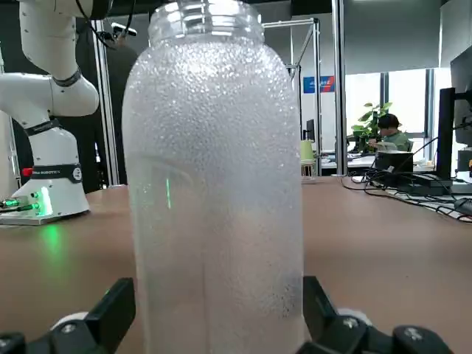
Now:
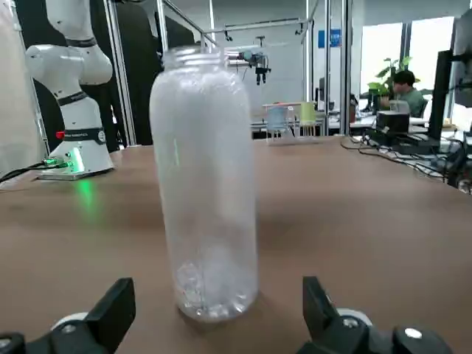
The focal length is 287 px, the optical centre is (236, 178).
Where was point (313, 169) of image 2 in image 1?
[322, 213]
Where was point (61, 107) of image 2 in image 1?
[30, 139]
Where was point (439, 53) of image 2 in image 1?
[441, 91]
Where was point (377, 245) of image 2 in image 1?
[455, 328]
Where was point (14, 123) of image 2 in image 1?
out of view
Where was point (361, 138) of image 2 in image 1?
[361, 178]
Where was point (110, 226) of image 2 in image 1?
[69, 294]
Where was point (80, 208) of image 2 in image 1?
[35, 264]
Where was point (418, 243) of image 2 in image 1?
out of view
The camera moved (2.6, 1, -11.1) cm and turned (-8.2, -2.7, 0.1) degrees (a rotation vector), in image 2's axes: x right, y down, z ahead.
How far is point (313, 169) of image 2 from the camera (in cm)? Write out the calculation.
Same point in image 1: (322, 213)
Lens distortion: small
Without the rotation = (322, 213) rotated by (8.2, 2.7, -0.1) degrees = (336, 172)
Parallax in x = 336 - 313 = 23 px
Pixels from centre = 336 - 236 = 100 px
Depth = (focal length * move right - pixels from centre * move ahead) / parallax = (287 * 2.6 - 100 * (-11.1)) / 23 = (746.2 - (-1110)) / 23 = 1856.2 / 23 = 80.7 cm
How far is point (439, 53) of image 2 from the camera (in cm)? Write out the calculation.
Same point in image 1: (441, 91)
Lens distortion: small
Without the rotation = (441, 91) rotated by (8.2, 2.7, -0.1) degrees = (475, 39)
Parallax in x = 475 - 439 = 36 px
Pixels from centre = 475 - 236 = 239 px
Depth = (focal length * move right - pixels from centre * move ahead) / parallax = (287 * 2.6 - 239 * (-11.1)) / 36 = (746.2 - (-2652.9)) / 36 = 3399.1 / 36 = 94.4 cm
